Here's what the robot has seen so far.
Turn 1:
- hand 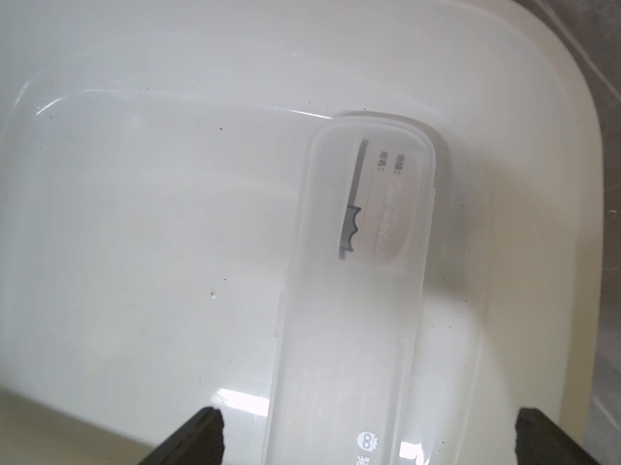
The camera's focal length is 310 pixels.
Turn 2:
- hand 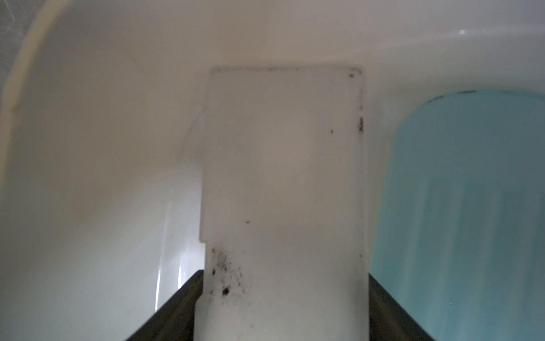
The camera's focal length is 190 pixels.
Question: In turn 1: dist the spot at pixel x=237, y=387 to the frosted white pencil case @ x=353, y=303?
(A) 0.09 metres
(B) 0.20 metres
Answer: A

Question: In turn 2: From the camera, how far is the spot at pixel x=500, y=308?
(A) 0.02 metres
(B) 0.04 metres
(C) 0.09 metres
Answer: C

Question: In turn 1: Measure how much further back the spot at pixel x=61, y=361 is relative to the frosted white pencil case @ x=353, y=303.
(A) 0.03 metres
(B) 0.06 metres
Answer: B

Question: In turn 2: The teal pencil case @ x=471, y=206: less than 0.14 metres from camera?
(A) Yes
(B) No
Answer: A

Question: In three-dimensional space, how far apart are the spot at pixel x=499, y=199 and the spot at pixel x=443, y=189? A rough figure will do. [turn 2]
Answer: 0.02 metres

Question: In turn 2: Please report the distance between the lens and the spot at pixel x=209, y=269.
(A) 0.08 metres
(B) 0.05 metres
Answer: A

